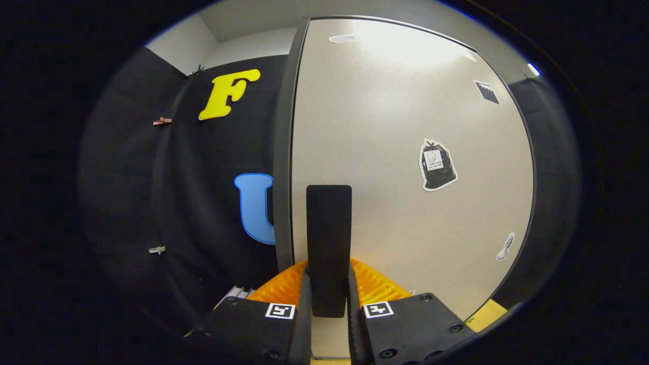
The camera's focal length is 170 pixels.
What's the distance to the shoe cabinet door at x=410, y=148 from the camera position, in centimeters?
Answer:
15.6 centimeters
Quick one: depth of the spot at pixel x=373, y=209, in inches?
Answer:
6.2 inches
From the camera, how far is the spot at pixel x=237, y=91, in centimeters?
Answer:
63.7 centimeters
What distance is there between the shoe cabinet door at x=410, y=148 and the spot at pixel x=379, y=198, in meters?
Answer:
0.066 meters
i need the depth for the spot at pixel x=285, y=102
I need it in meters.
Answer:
0.161 meters
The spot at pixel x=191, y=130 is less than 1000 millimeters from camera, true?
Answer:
yes
